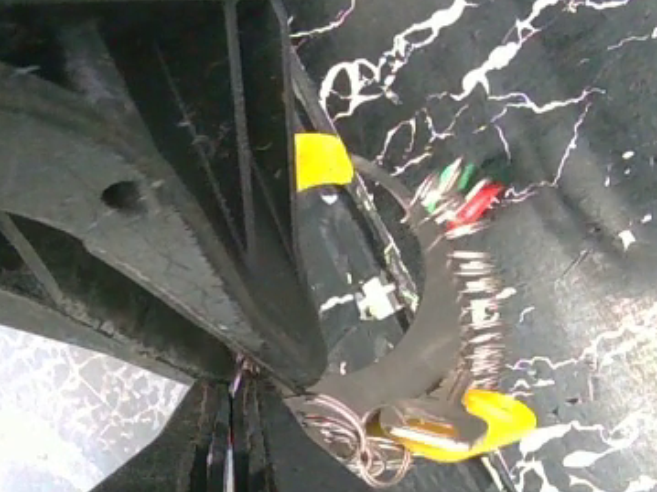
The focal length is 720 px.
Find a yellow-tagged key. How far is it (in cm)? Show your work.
Location: (319, 154)
Edge pixels: (323, 134), (323, 185)
Size in pixels = 185 - 134 = 51 px
Physical size ≈ 1.5 cm
Distance from the camera = focal length · physical size / size in pixels = 720 · 1.5 / 51 = 21.2 cm
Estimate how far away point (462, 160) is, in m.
0.338
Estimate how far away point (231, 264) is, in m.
0.125
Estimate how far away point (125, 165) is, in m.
0.084
